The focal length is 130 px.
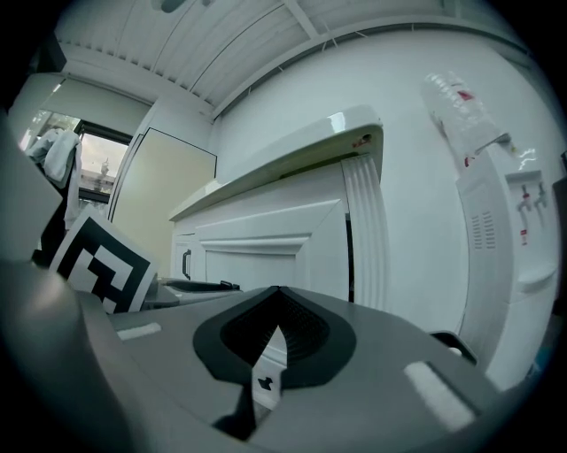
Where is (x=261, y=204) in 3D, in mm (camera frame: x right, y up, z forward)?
(-47, 42, 285)

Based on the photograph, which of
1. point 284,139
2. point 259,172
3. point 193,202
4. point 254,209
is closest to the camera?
point 284,139

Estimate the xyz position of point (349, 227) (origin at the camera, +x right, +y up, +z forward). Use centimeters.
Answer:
(9.7, -0.5, 18.5)

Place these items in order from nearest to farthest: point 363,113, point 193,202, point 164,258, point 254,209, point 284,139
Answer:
point 363,113, point 284,139, point 254,209, point 193,202, point 164,258

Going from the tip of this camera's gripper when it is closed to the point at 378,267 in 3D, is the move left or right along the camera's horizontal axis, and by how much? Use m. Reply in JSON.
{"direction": "right", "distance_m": 0.135}

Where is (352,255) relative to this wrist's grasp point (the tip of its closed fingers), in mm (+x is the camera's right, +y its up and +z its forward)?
(105, 9, 70)

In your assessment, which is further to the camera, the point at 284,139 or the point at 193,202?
the point at 193,202

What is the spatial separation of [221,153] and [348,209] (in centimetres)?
173.4

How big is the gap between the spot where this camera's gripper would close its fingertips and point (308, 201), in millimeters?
159

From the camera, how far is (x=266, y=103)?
3.622ft

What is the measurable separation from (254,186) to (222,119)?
231.8 centimetres

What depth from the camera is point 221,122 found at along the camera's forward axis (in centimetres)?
167.1

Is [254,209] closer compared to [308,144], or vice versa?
[308,144]

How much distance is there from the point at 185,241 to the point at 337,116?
0.672 m

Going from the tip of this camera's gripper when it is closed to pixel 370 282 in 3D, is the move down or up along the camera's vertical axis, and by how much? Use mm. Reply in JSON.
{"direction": "down", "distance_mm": 27}

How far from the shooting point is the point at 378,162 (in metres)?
0.196

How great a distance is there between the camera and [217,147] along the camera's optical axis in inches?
60.29

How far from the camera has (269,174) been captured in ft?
0.838

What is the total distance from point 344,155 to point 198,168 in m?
1.608

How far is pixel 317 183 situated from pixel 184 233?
0.618 meters

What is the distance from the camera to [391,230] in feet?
1.564

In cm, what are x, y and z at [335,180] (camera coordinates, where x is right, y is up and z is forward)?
(8.5, 7.1, 20.5)

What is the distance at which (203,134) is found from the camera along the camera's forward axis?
161.8 cm

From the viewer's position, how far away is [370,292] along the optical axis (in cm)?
15.3

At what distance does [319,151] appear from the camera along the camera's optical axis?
191 millimetres

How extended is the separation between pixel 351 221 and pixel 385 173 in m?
0.538
